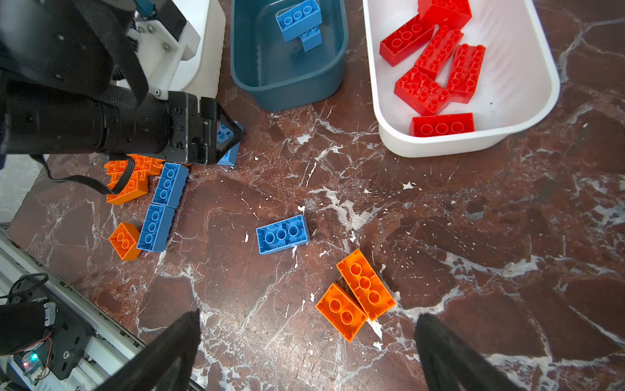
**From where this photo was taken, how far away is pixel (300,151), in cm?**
It's 32.5 cm away.

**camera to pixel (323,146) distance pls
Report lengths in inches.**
Around 12.5 in.

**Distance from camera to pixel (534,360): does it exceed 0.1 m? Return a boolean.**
True

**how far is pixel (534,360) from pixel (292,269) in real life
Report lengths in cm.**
Looks like 25.2 cm.

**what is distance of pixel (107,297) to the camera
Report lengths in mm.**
I'd say 347 mm.

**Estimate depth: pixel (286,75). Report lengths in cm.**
I'd estimate 36.2 cm.

